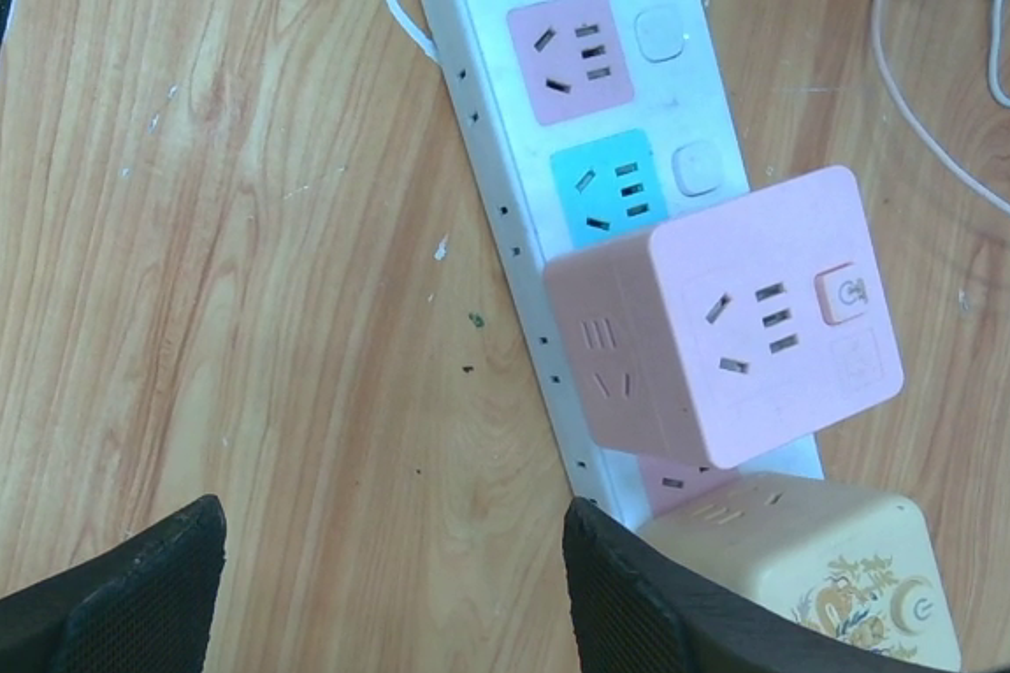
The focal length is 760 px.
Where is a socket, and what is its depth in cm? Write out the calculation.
Location: (736, 290)
Endpoints: (693, 214), (771, 449)
Size in pixels = sqrt((771 - 693)^2 + (449 - 214)^2) = 248 px
Actual size: about 5.8 cm
Depth = focal length * actual size / size in pixels = 760 * 5.8 / 248 = 17.8 cm
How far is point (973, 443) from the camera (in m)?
0.31
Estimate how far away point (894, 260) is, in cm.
29.2
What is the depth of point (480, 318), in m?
0.25
